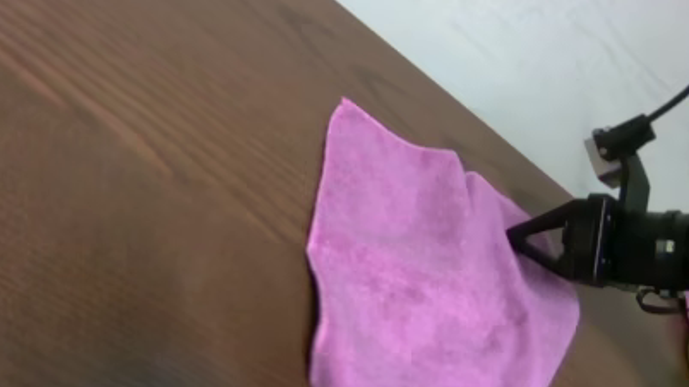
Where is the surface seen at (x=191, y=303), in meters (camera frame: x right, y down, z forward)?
(-0.071, 0.052, 0.259)

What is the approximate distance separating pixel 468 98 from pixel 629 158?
0.813 ft

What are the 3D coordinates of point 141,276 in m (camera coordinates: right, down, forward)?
(-0.092, 0.038, 0.253)

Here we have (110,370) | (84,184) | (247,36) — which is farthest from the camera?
(247,36)

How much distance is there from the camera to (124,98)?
12.40 inches

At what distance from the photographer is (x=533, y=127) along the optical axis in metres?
0.660

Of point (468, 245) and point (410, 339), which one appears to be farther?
point (468, 245)

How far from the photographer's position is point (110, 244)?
0.830ft

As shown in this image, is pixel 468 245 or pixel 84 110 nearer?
pixel 84 110

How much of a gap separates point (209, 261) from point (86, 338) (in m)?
0.074

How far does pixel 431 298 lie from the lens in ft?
1.212

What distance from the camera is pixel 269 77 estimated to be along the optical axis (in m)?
0.420

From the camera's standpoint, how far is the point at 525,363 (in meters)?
0.389

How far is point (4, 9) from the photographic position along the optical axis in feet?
0.991

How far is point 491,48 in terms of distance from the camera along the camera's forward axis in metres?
0.616

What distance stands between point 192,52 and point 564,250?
0.304 m

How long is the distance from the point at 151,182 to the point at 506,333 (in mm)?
266

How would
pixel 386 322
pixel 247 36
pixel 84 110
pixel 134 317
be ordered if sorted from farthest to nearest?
pixel 247 36
pixel 386 322
pixel 84 110
pixel 134 317

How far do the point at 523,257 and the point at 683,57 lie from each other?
309 millimetres

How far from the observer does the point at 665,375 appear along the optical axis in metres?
0.533

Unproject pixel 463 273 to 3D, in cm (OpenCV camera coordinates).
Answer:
(8.9, 5.9, 41.0)

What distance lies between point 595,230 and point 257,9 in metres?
0.320
